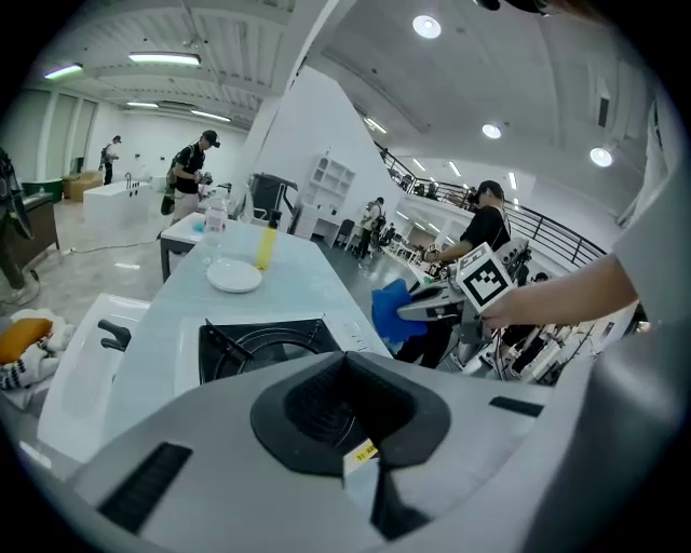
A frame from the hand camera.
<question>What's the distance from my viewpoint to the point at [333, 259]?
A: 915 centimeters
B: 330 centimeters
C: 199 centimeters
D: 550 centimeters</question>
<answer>B</answer>
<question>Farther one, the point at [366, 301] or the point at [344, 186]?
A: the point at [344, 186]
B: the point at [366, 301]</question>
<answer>A</answer>
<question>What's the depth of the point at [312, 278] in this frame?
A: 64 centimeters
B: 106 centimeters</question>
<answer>A</answer>
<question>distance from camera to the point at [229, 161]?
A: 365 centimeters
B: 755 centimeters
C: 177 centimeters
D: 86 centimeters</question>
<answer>A</answer>
